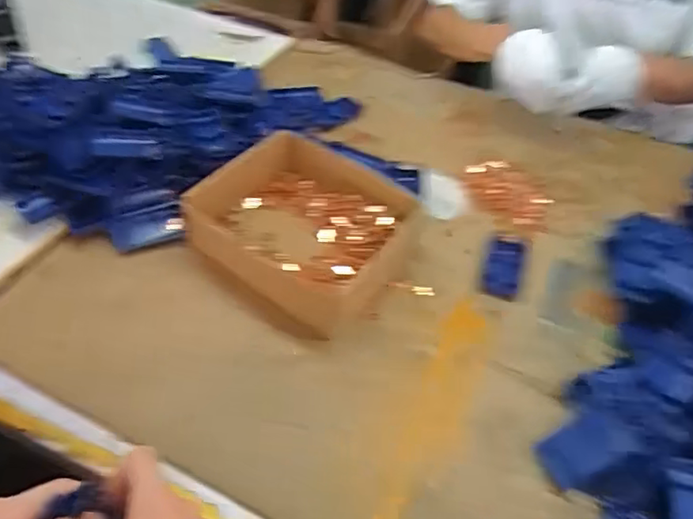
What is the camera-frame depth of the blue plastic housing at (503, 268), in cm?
67.7
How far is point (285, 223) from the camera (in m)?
0.65
